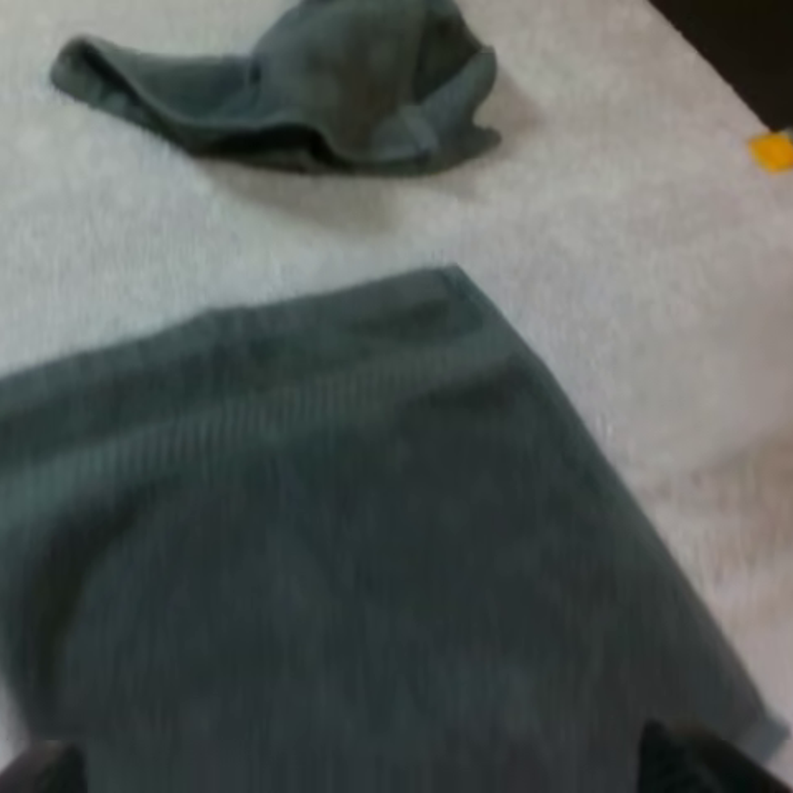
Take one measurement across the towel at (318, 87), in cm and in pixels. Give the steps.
True span ≈ 19.3 cm
Opposite edges: (56, 87), (491, 87)
Apparent span = 491 − 56 = 435 px
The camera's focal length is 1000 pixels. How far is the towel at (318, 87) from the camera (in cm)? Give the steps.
Depth = focal length × true span ÷ apparent span = 1000 × 19.3 ÷ 435 = 44.4 cm
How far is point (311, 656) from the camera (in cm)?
31.7
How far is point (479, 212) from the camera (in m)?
0.437
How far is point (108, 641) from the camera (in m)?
0.301
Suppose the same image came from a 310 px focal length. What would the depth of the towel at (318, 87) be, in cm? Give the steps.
Depth = focal length × true span ÷ apparent span = 310 × 19.3 ÷ 435 = 13.8 cm
